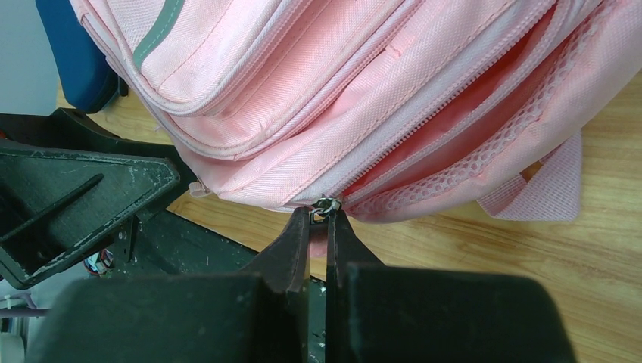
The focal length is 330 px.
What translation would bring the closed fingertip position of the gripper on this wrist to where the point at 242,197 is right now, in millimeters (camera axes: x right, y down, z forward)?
(-30, -10, 5)

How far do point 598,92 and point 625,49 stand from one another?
13 mm

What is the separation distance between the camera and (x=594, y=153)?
14.8cm

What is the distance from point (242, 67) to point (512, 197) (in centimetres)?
14.6

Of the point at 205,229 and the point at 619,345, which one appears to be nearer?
the point at 619,345

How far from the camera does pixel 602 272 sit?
0.146 meters

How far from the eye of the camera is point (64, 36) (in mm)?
425

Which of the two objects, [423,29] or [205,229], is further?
[205,229]

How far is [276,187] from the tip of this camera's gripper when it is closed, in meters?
0.021

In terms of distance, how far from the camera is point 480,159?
0.119 meters

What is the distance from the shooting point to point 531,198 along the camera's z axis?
16.0 centimetres

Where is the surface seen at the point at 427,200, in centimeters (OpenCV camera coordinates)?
(4.4, 0.9, 13.0)

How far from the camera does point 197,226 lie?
325mm

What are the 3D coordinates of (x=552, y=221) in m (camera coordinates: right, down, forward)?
(0.115, 0.021, 0.158)

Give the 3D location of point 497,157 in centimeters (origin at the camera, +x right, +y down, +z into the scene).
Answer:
(6.4, -0.8, 11.6)

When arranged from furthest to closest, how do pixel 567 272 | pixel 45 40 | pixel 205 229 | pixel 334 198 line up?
1. pixel 45 40
2. pixel 205 229
3. pixel 567 272
4. pixel 334 198

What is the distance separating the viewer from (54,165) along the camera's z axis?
0.152 metres

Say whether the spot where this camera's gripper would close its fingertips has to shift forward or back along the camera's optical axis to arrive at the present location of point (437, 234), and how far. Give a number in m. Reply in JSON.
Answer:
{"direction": "forward", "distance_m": 0.040}

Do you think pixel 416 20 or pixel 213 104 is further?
pixel 213 104

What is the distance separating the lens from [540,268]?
0.525ft

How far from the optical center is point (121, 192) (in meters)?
0.157

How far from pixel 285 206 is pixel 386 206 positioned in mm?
44

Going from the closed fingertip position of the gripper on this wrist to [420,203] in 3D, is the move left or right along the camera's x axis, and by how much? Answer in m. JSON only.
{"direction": "right", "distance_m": 0.048}

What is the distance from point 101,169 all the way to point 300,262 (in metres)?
0.123

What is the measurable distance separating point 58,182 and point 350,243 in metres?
0.145

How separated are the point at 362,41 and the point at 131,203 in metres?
0.131

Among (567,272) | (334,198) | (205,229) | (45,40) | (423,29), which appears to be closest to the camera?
(423,29)
